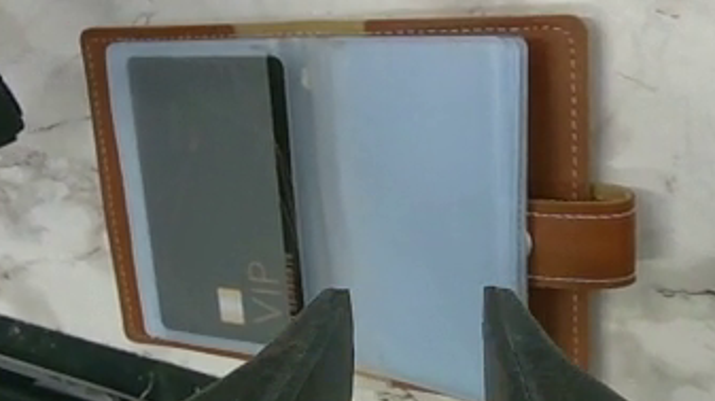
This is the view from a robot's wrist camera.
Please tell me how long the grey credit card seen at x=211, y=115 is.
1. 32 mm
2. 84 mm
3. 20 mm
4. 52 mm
2
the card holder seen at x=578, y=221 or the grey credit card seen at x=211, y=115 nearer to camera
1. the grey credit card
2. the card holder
2
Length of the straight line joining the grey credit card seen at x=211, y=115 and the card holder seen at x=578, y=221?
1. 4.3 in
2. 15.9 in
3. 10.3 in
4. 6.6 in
1
